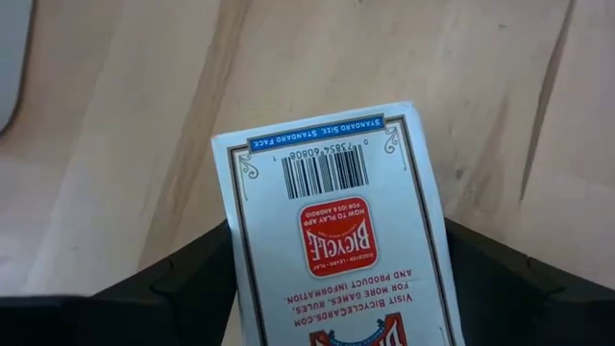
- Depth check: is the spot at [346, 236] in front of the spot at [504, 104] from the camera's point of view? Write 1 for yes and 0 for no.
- 1
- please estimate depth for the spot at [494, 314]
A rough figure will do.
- Estimated at 72 mm.
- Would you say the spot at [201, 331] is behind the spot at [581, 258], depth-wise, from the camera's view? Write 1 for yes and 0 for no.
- 0
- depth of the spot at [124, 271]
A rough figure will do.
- Roughly 120 mm.
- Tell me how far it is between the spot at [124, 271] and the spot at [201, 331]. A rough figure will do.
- Looks like 66 mm.
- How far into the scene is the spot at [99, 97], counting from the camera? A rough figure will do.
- Its depth is about 126 mm.
